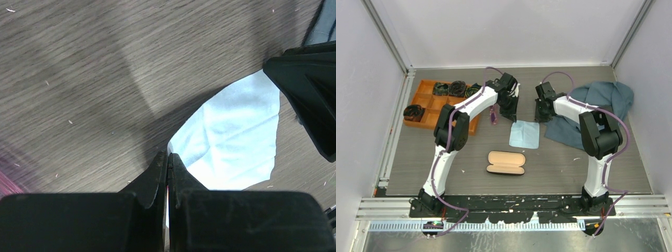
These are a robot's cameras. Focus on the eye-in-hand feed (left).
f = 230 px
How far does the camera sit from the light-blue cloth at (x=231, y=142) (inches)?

8.0 in.

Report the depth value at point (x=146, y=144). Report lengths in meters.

0.170 m.

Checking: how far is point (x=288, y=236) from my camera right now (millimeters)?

30 mm.

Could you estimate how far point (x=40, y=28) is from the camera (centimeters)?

11.0 cm.

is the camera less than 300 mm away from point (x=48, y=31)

Yes.

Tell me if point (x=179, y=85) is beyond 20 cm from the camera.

No.

